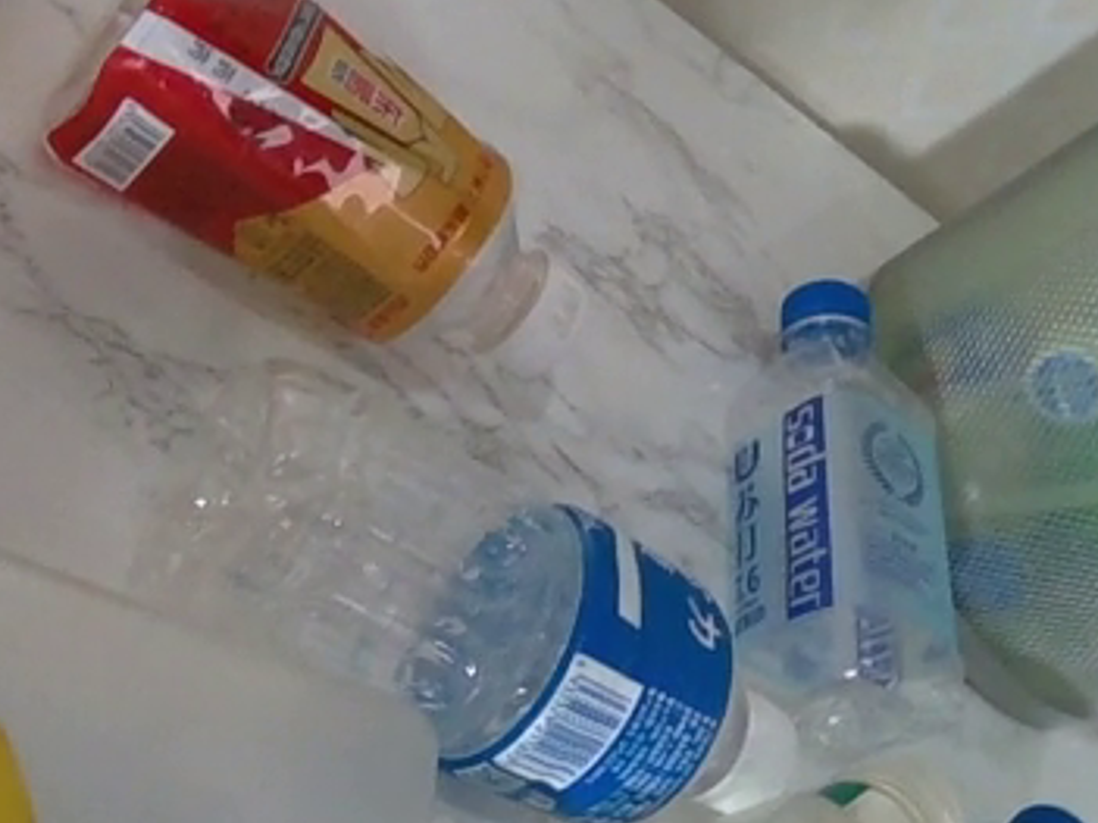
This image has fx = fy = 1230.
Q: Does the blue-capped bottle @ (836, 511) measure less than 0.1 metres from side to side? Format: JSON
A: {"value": true}
